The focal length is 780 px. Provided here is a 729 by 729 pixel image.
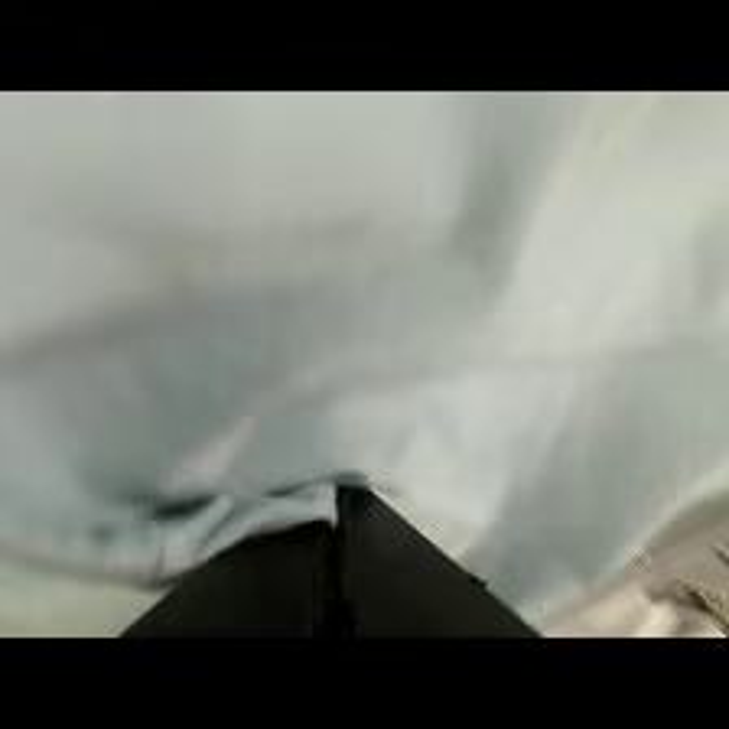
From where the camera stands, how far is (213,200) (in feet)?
0.373

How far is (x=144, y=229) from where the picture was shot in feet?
0.365

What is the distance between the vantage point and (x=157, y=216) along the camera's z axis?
11.1 cm

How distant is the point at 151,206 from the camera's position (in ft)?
0.359

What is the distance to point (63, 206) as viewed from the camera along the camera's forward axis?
0.339 ft
